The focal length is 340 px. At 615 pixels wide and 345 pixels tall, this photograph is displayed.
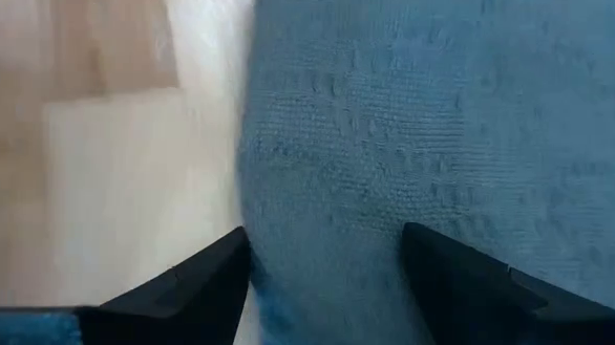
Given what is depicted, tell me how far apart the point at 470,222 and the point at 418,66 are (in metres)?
0.06

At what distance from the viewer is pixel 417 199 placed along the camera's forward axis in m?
0.11

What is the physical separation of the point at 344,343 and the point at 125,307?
0.214 feet

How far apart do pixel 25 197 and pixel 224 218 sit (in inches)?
2.21

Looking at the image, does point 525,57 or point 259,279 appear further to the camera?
point 525,57

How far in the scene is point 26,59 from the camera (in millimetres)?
106

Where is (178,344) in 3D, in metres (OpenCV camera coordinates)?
(-0.020, 0.027, 0.052)

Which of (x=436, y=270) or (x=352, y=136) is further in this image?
(x=352, y=136)

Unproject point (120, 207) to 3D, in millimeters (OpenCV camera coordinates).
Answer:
(-56, 10, 100)

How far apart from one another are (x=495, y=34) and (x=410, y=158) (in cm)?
5.7

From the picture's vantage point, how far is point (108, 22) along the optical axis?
0.374 feet

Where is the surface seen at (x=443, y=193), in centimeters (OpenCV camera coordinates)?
(4.4, 0.7, 11.0)

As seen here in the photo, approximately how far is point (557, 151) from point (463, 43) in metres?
0.05

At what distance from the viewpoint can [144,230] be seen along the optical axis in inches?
3.91

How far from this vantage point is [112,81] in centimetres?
10.9

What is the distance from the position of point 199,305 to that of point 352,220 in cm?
5.6

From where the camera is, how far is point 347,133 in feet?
0.36

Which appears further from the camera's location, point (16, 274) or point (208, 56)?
point (208, 56)

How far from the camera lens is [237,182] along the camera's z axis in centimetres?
10.8

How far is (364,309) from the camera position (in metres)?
0.10

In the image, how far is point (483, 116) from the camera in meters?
0.12
